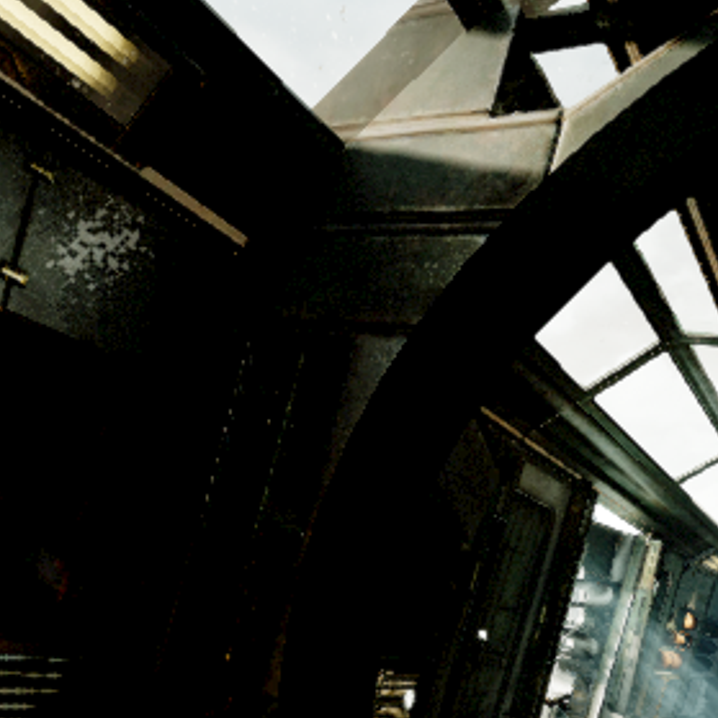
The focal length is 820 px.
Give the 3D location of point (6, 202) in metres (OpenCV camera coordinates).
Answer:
(-1.21, -0.53, 2.79)

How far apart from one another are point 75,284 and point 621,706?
10.3 m

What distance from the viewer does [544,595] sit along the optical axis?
8.09 m

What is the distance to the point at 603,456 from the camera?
8.12 m

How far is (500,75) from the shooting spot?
11.4ft

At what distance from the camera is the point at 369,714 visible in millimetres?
3088

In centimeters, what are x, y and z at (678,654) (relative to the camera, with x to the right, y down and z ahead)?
(538, 521, 1493)

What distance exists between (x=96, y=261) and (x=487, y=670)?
5640 mm

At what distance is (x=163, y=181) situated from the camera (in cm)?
335

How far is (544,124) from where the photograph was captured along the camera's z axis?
10.9ft

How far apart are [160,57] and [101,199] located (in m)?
0.52

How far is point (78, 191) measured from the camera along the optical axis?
3053mm

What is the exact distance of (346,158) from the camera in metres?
3.70

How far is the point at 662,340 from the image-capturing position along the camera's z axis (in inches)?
262

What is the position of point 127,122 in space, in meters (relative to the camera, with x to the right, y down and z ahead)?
(-0.82, -0.79, 2.96)
